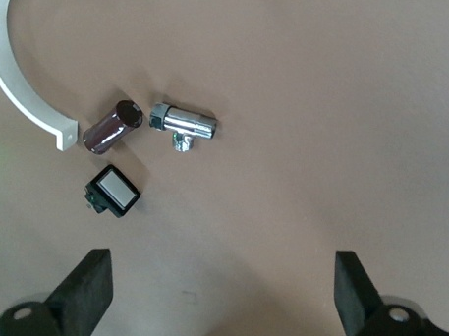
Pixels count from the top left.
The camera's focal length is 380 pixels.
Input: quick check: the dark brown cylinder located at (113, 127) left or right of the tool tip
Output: left
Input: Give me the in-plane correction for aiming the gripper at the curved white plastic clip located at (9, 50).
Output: left by 8.9 in; up by 4.7 in
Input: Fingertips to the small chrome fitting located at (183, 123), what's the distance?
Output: about 7.5 in
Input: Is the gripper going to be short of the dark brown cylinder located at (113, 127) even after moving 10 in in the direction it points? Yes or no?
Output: no
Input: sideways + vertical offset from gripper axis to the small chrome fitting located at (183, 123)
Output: left by 1.8 in; up by 2.0 in
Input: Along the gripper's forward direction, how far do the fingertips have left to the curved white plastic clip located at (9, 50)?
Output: about 8.7 in
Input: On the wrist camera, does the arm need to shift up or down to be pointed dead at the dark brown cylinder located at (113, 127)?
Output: up
